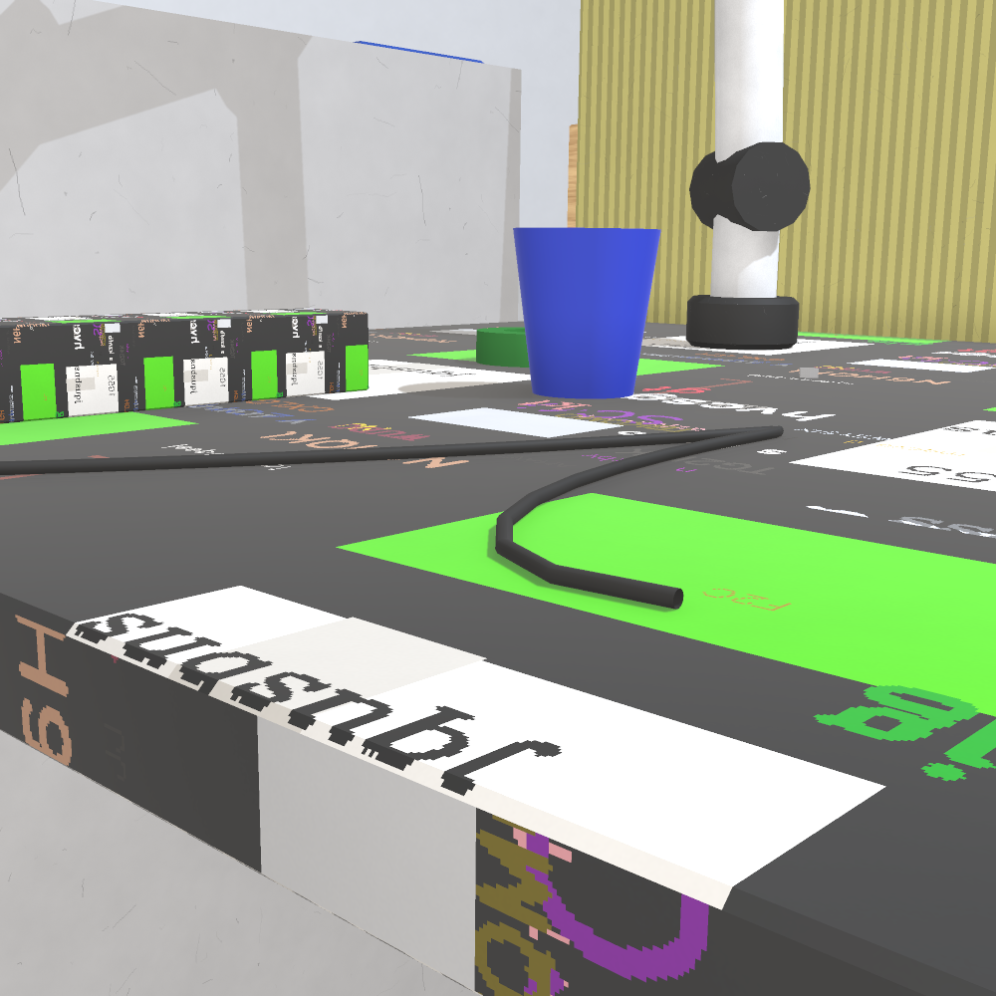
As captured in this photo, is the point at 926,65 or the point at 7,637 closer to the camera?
the point at 7,637

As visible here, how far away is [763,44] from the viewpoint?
2.775 feet

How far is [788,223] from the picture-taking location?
2.840 feet

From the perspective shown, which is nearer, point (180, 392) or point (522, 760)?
point (522, 760)

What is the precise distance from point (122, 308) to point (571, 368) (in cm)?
51.7

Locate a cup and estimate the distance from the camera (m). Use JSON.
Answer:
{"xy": [585, 307], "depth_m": 0.569}

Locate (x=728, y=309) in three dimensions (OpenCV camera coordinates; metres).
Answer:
(0.157, -0.129, 0.868)

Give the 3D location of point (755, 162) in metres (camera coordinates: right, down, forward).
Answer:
(0.172, -0.224, 0.850)

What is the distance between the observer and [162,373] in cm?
52.7

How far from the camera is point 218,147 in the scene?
3.337 ft

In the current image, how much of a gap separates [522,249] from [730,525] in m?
0.290

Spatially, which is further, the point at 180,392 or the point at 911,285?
the point at 911,285

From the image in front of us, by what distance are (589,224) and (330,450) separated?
0.865 meters

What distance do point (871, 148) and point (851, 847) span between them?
962 mm

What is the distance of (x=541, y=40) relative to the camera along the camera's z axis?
3.681 meters

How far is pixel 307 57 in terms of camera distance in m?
1.068

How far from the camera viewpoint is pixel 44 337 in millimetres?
489

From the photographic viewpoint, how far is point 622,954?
14.9 cm
